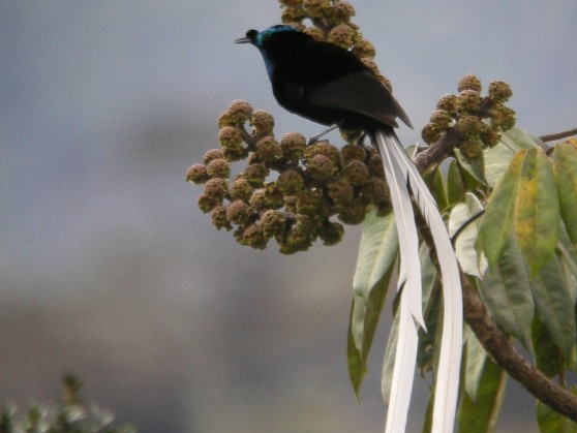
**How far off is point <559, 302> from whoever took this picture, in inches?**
I'd estimate 78.3 in.

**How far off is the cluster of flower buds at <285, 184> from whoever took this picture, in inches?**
I'd estimate 68.7 in.

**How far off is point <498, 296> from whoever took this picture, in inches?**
I'd estimate 76.0 in.

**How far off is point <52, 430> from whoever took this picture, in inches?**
I'd estimate 99.0 in.

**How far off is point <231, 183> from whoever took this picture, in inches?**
I'd estimate 72.3 in.

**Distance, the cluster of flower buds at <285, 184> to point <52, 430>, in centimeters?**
Around 98.8 cm, point to point.

